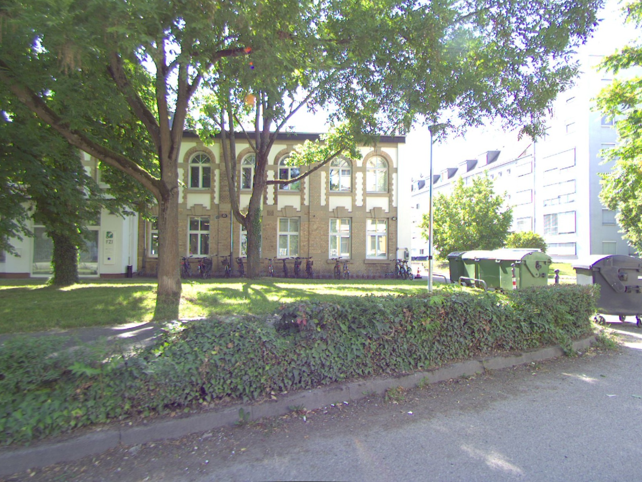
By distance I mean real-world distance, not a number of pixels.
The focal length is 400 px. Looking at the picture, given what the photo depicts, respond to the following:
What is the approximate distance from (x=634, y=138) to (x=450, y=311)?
13.5 metres

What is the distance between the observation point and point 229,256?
2148 centimetres

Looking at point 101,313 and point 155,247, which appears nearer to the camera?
point 101,313

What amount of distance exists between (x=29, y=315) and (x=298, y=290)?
6574 millimetres

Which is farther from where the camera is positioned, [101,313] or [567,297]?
[101,313]

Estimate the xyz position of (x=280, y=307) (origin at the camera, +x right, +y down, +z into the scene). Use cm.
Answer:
(-86, 134, 836)

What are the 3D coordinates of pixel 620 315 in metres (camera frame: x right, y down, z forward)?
(6.89, 1.64, 9.39)

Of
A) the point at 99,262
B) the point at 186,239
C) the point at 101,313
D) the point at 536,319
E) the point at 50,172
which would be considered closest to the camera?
the point at 536,319

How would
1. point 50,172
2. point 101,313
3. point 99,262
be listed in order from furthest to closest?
point 99,262, point 50,172, point 101,313

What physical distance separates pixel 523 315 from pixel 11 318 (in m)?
8.22

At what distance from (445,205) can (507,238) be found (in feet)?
31.5

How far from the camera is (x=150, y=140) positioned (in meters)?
8.92

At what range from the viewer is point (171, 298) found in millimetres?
8591

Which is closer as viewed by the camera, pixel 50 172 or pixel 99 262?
pixel 50 172

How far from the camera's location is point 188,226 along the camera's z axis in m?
24.6

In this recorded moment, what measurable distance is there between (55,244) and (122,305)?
26.3 feet

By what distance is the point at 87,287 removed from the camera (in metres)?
11.1

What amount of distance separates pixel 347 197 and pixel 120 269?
40.8 ft

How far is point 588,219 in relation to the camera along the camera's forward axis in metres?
39.5

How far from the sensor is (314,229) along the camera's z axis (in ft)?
72.4

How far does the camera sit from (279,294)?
10.6 meters

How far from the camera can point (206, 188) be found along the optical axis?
71.0 ft

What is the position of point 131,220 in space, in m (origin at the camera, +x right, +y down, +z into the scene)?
(-10.11, -1.06, 20.61)
